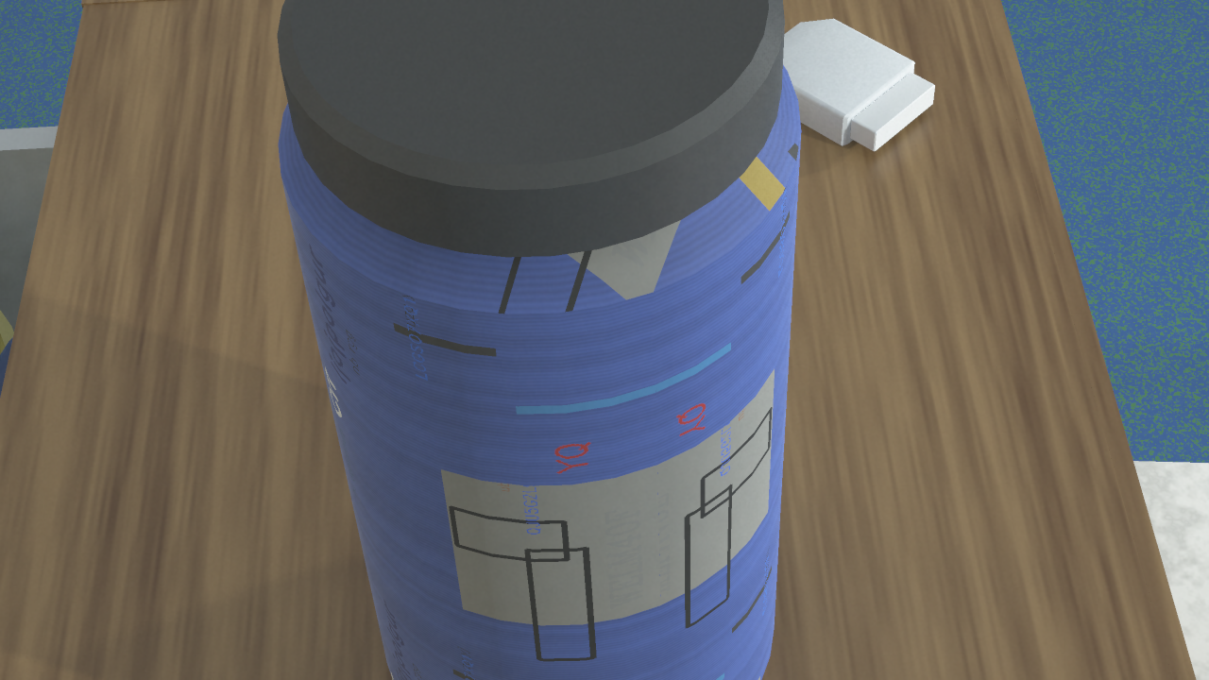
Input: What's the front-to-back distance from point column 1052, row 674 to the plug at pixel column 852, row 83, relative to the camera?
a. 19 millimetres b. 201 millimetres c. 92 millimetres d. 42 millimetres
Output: c.
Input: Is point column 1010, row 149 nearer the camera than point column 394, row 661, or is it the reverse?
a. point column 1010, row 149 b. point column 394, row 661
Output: b.
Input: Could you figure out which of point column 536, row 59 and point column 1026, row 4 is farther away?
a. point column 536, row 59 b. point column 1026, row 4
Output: b.
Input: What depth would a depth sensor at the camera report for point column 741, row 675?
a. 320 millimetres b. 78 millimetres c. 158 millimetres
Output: a.
